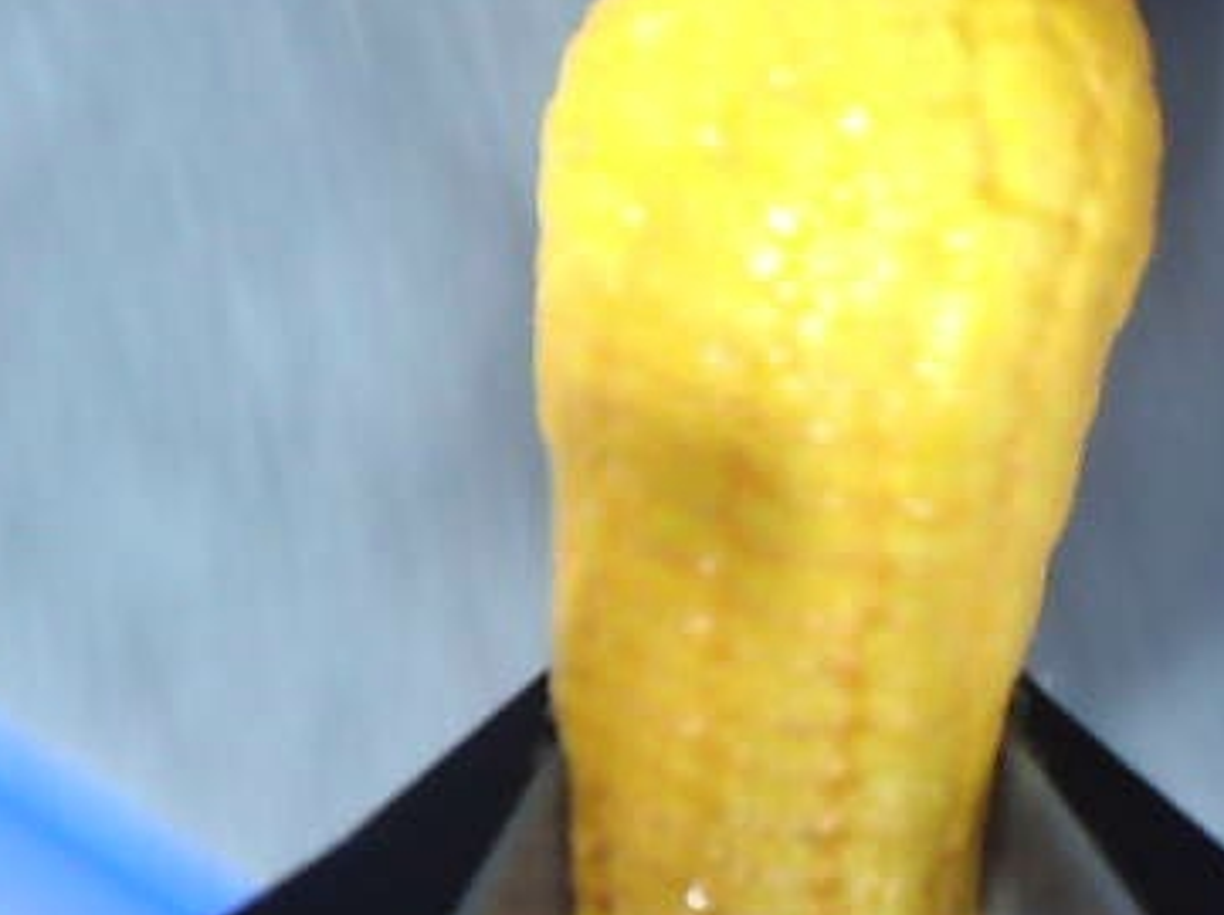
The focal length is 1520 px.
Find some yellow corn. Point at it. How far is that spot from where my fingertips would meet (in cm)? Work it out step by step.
Where the fingertips would meet: pixel (808, 778), depth ≈ 12.3 cm
Yellow corn: pixel (856, 127), depth ≈ 9.0 cm
Ahead = object depth − fingertip depth = 9.0 − 12.3 = -3.3 cm
Right of the fingertips ≈ 0.3 cm
Down from the fingertips ≈ -4.6 cm
Straight-line distance = √(ahead² + right² + down²) = √((-3.3)² + 0.3² + (-4.6)²) = 5.7 cm
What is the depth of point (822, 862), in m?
0.10
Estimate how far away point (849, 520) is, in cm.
9.7
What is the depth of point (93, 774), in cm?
16.4
